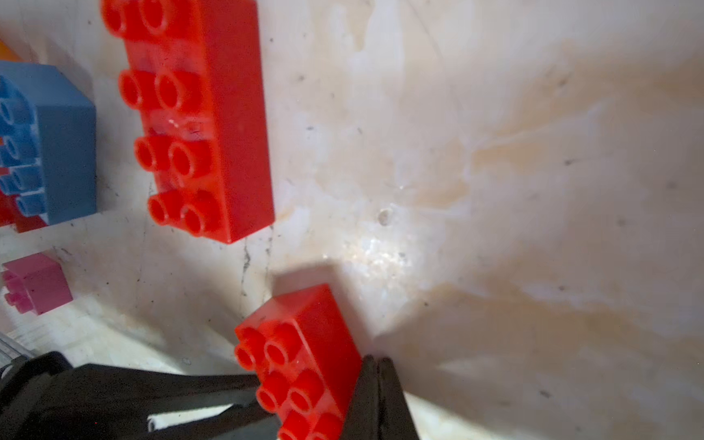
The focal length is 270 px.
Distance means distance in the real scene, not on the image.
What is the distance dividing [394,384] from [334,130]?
0.073 m

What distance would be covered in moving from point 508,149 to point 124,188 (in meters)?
0.172

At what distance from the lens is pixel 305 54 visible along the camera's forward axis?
0.256 ft

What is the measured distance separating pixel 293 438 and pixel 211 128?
0.097 meters

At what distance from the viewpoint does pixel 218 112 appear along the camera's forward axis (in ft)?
0.250

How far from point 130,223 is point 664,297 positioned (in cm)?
21.1

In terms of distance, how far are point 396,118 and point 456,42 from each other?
21 millimetres

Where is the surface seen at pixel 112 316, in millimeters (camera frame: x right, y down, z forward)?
(-170, 64, 206)

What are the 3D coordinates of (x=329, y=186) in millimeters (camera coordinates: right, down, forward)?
(-7, -10, 87)

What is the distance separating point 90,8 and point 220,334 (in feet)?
0.465

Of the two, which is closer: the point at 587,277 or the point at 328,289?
the point at 587,277

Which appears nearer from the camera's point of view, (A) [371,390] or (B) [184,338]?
(A) [371,390]

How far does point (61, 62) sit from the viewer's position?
0.136 metres

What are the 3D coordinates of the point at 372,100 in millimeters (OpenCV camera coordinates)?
(6, -30, 73)

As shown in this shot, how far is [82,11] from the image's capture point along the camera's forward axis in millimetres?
119

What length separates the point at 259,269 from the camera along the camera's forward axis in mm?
115

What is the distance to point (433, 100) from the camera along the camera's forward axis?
0.066 m

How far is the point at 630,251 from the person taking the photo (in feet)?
0.185

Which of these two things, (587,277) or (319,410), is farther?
(319,410)

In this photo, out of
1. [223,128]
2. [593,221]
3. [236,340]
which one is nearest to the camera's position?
[593,221]

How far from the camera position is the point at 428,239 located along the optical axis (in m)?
0.077

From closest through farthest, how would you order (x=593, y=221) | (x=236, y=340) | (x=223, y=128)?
(x=593, y=221)
(x=223, y=128)
(x=236, y=340)

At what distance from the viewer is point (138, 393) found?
0.113 m
